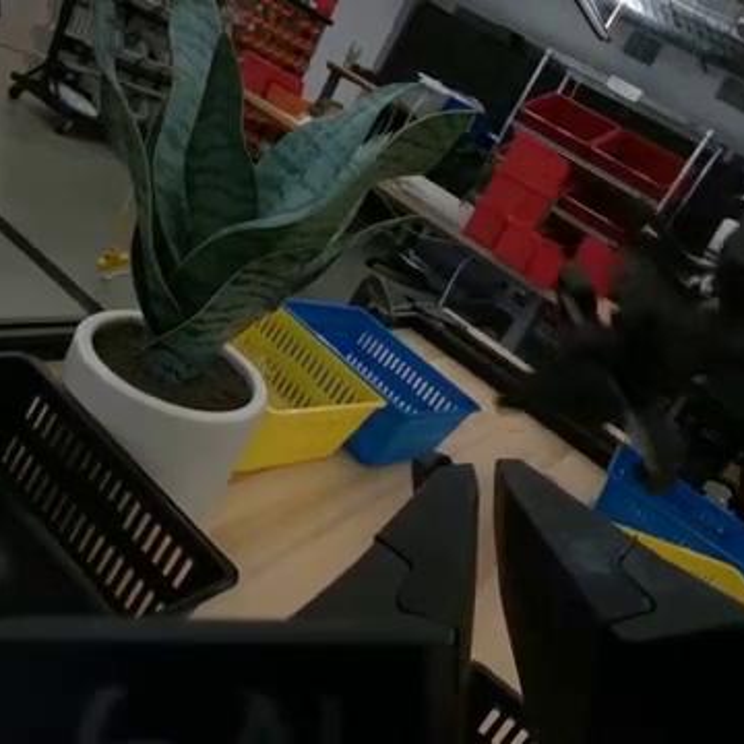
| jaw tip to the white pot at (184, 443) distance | 219 mm |
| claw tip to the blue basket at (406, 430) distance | 370 mm |
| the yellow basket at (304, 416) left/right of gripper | left |
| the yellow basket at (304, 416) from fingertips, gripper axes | left by 85 mm, down by 101 mm and forward by 268 mm |
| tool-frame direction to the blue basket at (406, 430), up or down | down |
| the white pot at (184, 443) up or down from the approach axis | down |
